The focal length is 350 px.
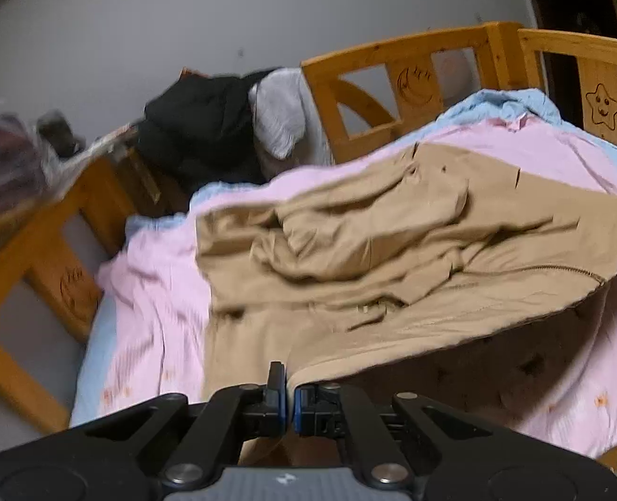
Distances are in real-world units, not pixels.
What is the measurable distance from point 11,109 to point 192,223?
7.627 feet

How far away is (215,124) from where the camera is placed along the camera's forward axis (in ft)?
3.08

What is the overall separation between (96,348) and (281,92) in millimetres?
949

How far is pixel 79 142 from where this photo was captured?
25.30 inches

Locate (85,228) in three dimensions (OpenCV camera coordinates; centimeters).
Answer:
(-46.6, -5.7, 64.4)

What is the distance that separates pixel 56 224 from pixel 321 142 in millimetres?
908

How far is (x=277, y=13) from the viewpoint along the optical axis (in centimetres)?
196.4

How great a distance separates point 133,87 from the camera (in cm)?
195.9

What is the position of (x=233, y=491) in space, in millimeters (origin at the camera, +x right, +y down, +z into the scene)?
(-13, 43, 52)

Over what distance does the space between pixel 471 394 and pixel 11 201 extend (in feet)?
1.93

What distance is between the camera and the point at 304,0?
1957 millimetres

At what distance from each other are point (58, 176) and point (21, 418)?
404 mm

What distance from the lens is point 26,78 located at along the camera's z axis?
1.65 m

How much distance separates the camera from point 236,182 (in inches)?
40.77

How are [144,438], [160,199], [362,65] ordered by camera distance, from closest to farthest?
[144,438] < [362,65] < [160,199]

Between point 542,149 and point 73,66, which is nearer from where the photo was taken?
point 542,149

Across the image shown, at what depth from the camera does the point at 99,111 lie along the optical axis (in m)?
1.96

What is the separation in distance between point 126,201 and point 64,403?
507 mm

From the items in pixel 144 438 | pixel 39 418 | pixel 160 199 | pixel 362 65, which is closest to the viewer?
pixel 144 438

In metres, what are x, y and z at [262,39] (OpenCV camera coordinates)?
(-0.277, -1.396, 2.030)

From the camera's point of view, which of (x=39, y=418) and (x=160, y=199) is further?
(x=160, y=199)

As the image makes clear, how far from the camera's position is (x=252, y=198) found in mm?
698
